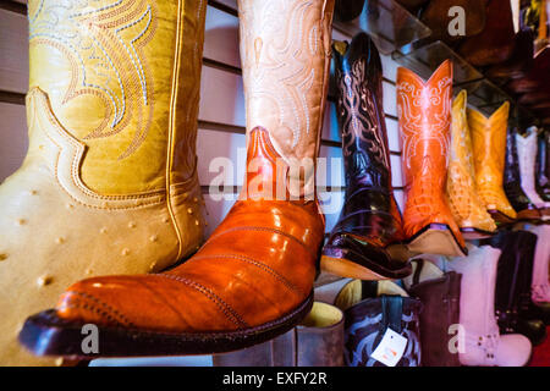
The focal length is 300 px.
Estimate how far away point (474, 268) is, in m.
0.760
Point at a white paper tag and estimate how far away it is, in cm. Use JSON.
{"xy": [390, 348], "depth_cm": 51.7}
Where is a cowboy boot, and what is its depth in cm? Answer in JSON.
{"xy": [364, 172], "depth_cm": 50.9}
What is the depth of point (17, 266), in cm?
24.6
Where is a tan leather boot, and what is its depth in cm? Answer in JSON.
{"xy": [465, 179], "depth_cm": 68.2}
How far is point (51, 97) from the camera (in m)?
0.287
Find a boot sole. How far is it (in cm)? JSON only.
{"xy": [144, 341], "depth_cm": 21.5}
